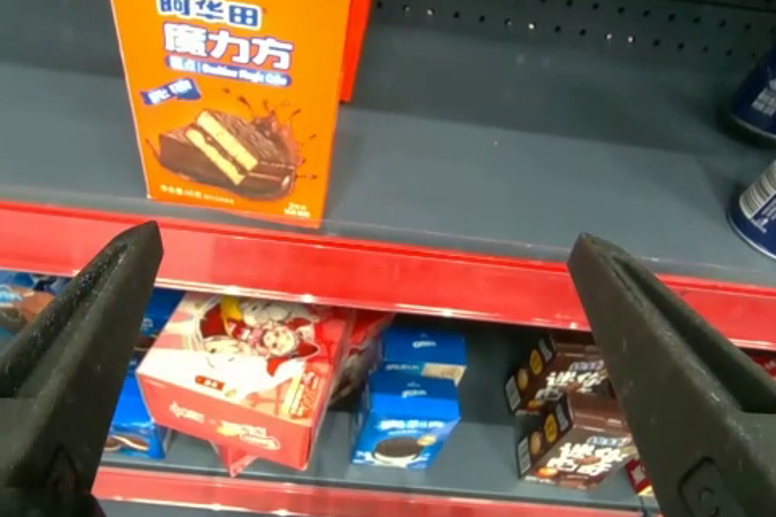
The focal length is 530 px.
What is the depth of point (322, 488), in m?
0.599
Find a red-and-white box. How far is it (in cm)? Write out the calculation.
Location: (239, 364)
Opposite edges: (158, 340), (329, 391)
Size in pixels = √((329 − 158)² + (391 − 340)²) = 178 px
Real size ≈ 15.3 cm
Distance = focal length × real size ÷ size in pixels = 530 × 15.3 ÷ 178 = 45.6 cm
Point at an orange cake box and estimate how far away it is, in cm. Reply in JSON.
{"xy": [232, 42], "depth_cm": 22.5}
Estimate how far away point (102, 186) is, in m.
0.301
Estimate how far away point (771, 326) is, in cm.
32.3
